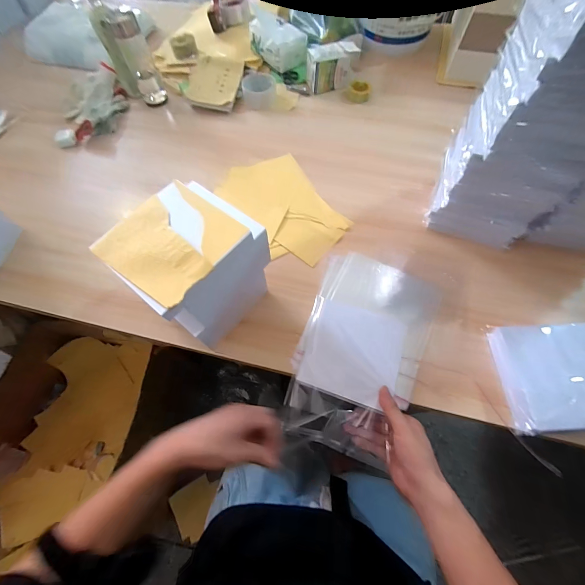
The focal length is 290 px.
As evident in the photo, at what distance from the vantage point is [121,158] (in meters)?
0.738

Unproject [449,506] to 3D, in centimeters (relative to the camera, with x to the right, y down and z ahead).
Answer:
(18.7, 25.5, 34.1)

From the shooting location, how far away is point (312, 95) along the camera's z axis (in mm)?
828

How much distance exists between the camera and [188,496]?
1.123 meters

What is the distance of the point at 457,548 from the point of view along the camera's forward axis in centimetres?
32.4

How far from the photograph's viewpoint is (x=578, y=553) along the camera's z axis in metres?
1.022

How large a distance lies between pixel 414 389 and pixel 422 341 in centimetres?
8.4

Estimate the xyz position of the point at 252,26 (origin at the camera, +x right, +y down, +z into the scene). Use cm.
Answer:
(-11.2, -74.9, 80.6)

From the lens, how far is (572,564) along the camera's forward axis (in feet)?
3.319

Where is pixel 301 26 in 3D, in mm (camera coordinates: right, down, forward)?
(28, -811, 874)

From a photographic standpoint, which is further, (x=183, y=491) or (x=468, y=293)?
(x=183, y=491)

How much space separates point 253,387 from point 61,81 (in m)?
1.399

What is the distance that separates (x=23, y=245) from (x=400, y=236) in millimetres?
852

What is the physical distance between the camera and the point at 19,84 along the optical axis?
97.1 centimetres

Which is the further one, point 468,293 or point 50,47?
point 50,47

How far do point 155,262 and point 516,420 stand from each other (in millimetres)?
554

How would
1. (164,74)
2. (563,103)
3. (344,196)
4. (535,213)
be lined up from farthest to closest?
1. (164,74)
2. (344,196)
3. (535,213)
4. (563,103)

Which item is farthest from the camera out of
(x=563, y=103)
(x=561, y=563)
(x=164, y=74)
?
(x=561, y=563)

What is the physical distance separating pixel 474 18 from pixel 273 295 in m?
0.855

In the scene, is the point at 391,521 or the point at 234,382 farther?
the point at 234,382

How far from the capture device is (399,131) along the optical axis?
24.59 inches

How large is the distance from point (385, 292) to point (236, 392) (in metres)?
0.969

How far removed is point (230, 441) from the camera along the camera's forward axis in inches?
14.11
